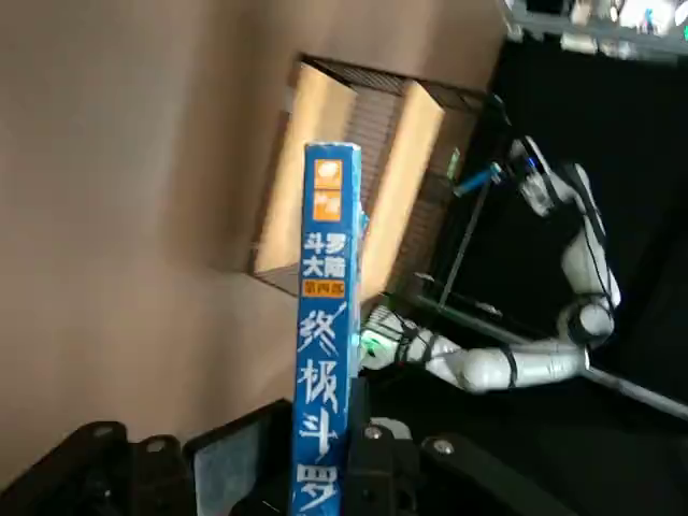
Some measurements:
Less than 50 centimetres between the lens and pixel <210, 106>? yes
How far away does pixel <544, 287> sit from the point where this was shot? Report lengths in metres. Close to 1.525 metres.
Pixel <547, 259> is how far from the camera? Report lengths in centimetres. Approximately 150.5 centimetres.
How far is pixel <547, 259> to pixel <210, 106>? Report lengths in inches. Around 55.0 inches.
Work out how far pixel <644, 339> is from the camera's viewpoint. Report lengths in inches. It's 60.1 inches away.
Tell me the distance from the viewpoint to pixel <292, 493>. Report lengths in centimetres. Roughly 11.5 centimetres.
